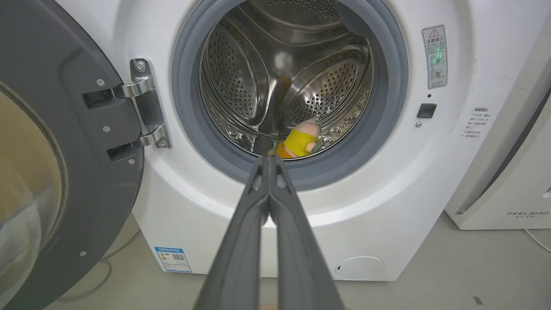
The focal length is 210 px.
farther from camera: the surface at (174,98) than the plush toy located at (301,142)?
No
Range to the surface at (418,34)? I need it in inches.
Roughly 10.1 in
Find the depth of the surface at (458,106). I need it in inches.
Roughly 11.2 in
